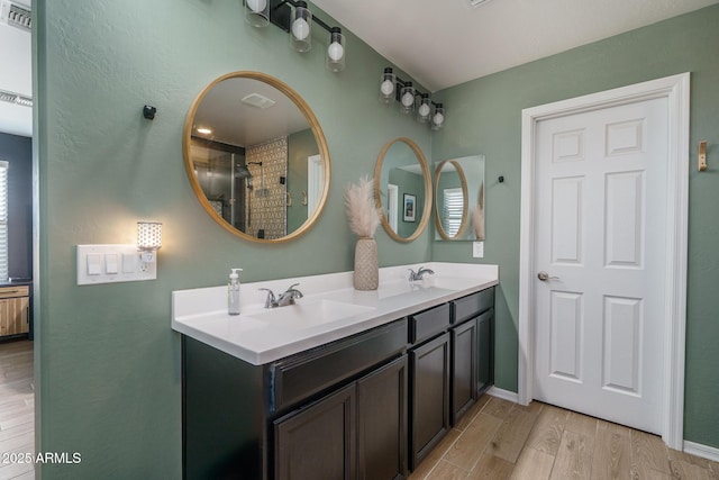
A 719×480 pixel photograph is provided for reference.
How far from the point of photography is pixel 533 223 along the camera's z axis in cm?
237

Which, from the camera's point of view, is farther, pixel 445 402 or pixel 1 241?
pixel 1 241

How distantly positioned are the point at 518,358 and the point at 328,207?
1762 mm

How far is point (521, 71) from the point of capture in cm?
240

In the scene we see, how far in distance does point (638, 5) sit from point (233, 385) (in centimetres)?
272

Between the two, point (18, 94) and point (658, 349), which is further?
point (18, 94)

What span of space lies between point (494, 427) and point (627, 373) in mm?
914

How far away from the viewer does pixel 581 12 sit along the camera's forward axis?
187 centimetres

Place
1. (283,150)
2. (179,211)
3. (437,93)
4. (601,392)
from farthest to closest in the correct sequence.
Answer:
(437,93)
(601,392)
(283,150)
(179,211)

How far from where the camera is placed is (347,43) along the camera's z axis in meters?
2.06

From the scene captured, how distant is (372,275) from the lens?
1.98m

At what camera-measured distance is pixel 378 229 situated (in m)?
2.30

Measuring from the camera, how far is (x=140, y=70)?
3.99 ft

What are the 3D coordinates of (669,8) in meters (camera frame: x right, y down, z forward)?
(1.72, -1.29, 1.82)

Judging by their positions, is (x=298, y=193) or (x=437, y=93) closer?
(x=298, y=193)

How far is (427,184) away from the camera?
9.16ft

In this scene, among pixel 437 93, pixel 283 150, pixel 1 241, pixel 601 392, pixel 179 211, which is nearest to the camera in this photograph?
pixel 179 211

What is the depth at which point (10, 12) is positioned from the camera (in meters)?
1.78

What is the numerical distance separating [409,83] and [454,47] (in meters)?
0.37

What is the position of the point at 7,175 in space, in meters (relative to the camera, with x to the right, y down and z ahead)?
(-4.24, -0.77, 3.95)

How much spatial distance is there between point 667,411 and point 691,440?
6.5 inches

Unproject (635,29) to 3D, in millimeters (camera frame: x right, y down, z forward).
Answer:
(1684, -1283, 2002)

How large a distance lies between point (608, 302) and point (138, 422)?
2626 millimetres
